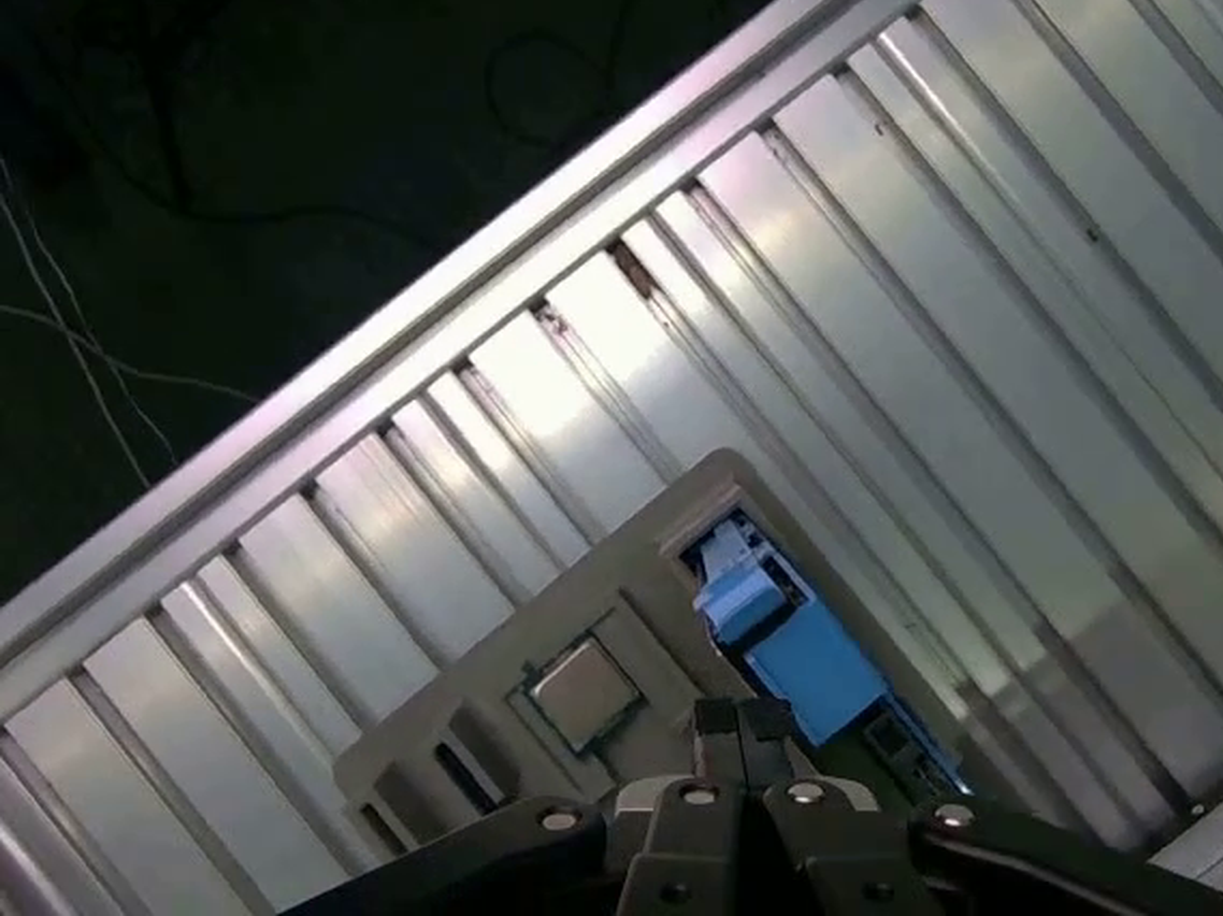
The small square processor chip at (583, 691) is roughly 3.2 cm across.
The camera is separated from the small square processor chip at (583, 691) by 32.9 cm.
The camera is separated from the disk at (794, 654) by 19.0 cm.
